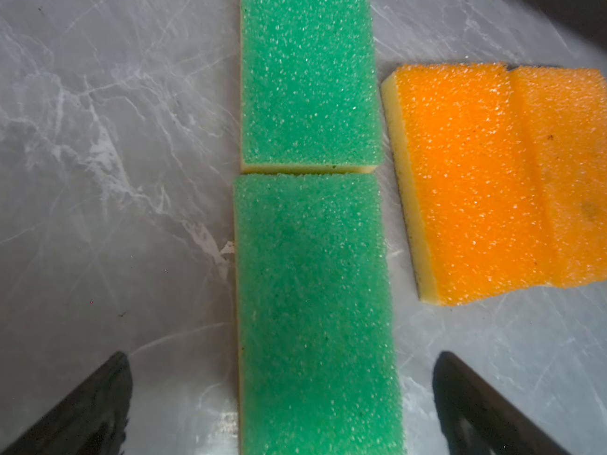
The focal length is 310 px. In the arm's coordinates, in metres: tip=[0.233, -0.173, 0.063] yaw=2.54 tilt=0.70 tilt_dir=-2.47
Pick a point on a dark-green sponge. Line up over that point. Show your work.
Dark-green sponge: at (318, 375)
Spot straight below the gripper: (260, 344)
Gap right in the picture ≈ 0.025 m
Gap up in the picture ≈ -0.013 m
Picture right, in the arm's axes = (cos(yaw), sin(yaw)) = (cos(2.54), sin(2.54)) = (-0.824, 0.566)
Picture up, in the arm's axes = (-sin(yaw), cos(yaw)) = (-0.566, -0.824)
Move = gap right × picture right + gap up × picture up = 0.025 × (-0.824, 0.566) + (-0.013) × (-0.566, -0.824) = (-0.013, 0.025) m
Target = tip + move = (0.233, -0.173) + (-0.013, 0.025) = (0.220, -0.148) m
Length of the move = √((-0.013)² + 0.025²) = 0.028 m
Lined up already (within 0.02 m)? 0.028 ≥ 0.02, so no
